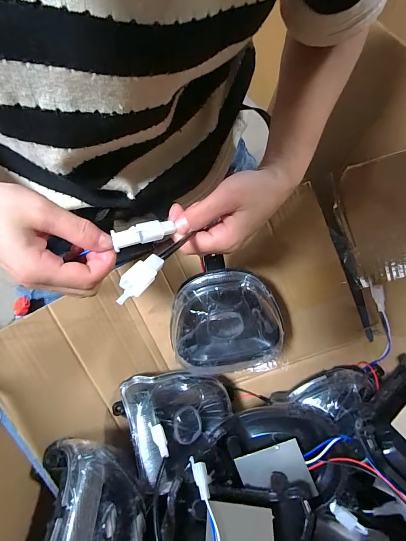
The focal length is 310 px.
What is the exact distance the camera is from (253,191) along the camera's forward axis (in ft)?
0.790

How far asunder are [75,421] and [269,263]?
0.284m

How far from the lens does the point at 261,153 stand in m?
0.421

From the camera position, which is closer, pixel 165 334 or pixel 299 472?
pixel 299 472

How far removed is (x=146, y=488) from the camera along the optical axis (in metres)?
0.340

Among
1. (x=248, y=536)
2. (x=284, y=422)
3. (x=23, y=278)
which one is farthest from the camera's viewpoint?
(x=284, y=422)

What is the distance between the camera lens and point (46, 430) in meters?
0.318

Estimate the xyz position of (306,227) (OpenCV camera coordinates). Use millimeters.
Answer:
(122, -52, 366)

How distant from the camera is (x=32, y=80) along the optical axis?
0.162m

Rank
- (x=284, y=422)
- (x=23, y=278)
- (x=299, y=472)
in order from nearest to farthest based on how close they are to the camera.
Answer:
1. (x=23, y=278)
2. (x=299, y=472)
3. (x=284, y=422)

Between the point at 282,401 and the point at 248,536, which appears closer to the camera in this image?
the point at 248,536

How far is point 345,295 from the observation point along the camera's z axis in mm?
384

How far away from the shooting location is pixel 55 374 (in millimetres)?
334

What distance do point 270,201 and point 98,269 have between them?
140mm

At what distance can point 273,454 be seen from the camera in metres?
0.328

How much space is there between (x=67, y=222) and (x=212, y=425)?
29.2 centimetres

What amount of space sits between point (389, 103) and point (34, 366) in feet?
1.700

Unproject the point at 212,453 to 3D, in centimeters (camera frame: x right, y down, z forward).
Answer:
(1.1, 20.6, 34.9)

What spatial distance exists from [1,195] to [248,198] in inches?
6.51

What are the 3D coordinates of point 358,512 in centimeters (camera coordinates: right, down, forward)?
(16.5, 25.6, 32.7)

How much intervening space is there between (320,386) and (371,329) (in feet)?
0.320

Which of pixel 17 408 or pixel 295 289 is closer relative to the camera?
pixel 17 408

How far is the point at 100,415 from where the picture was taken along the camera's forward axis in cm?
35.5
